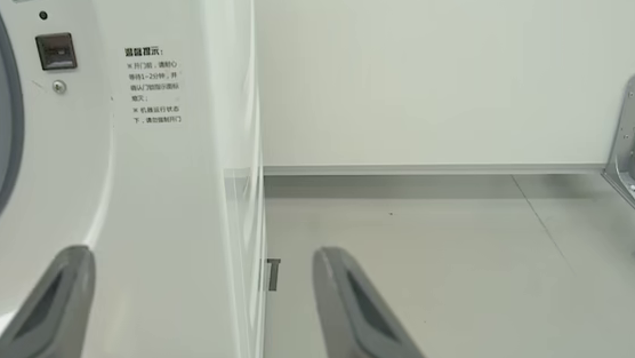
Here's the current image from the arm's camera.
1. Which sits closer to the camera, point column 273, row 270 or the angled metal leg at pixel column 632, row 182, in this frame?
Point column 273, row 270 is closer to the camera.
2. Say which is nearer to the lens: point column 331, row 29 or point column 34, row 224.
Point column 34, row 224 is closest.
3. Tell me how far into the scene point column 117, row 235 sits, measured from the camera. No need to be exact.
I'd estimate 13 inches.
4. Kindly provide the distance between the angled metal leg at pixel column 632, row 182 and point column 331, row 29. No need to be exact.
Roughly 21 inches in a straight line.
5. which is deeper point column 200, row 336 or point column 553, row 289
Point column 553, row 289.
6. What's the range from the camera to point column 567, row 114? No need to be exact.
Roughly 38 inches.
